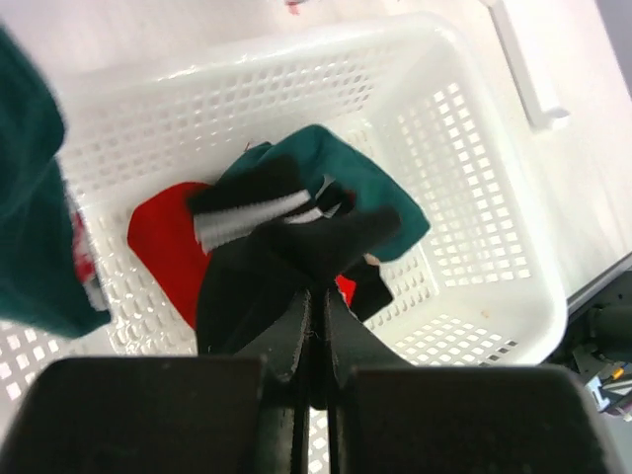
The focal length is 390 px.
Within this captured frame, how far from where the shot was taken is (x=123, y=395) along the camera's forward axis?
0.033m

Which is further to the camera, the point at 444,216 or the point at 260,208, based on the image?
the point at 444,216

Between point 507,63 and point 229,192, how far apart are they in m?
0.385

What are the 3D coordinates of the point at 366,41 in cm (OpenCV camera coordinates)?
(3.0, -13.0, 25.5)

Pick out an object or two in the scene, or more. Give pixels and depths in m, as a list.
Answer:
- white perforated basket (464,178): 0.314 m
- red sock (163,238): 0.267 m
- dark teal sock (370,182): 0.270 m

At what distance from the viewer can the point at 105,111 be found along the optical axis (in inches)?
7.80

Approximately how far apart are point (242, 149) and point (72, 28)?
14.9 centimetres

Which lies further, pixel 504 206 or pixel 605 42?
pixel 605 42

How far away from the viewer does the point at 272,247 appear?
14.5 centimetres

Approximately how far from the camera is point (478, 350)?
0.965ft

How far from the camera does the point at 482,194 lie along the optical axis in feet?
1.008

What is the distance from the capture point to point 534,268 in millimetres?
296

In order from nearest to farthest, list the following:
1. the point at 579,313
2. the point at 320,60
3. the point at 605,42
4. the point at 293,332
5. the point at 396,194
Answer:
1. the point at 293,332
2. the point at 320,60
3. the point at 396,194
4. the point at 579,313
5. the point at 605,42

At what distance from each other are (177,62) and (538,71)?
1.379 ft

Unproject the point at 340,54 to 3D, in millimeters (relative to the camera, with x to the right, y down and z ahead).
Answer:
(12, -122, 255)

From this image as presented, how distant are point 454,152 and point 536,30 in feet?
0.973

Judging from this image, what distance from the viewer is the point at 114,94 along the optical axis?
0.627 feet

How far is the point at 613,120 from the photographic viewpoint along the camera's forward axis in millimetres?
520
